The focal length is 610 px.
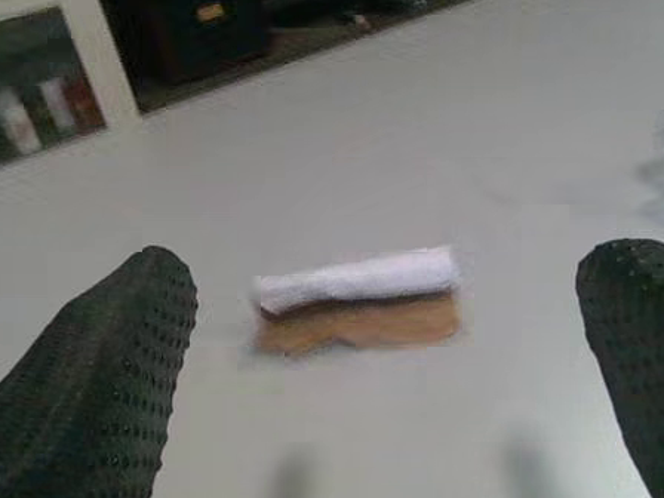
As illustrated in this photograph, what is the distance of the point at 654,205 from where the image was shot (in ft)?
1.11

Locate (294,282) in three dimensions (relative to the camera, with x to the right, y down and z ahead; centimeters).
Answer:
(-1.8, 1.6, 29.1)

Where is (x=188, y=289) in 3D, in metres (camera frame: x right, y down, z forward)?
(-0.024, 0.007, 0.100)

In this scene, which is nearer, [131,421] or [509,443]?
[131,421]

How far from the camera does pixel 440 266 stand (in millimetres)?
296

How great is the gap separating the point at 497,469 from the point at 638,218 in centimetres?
18.6

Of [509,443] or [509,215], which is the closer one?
[509,443]

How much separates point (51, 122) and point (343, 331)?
972mm

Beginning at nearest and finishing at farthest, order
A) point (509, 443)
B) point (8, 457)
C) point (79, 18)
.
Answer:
point (8, 457) < point (509, 443) < point (79, 18)

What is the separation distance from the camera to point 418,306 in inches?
11.69

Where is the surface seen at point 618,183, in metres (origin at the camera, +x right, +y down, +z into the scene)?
(0.175, -0.041, 0.363)

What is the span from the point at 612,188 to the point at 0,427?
1.196 ft

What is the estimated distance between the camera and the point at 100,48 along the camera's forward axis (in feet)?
3.38

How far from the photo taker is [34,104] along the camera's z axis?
104.6cm

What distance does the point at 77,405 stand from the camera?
0.06 metres

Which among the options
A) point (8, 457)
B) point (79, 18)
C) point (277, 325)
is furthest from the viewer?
point (79, 18)

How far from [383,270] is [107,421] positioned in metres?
0.23

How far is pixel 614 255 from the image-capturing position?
0.298 ft

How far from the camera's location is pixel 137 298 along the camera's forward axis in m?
0.08

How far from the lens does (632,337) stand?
8.6 centimetres

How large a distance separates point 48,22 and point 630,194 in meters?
0.98

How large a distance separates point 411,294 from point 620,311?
21.5cm

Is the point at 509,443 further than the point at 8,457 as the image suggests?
Yes
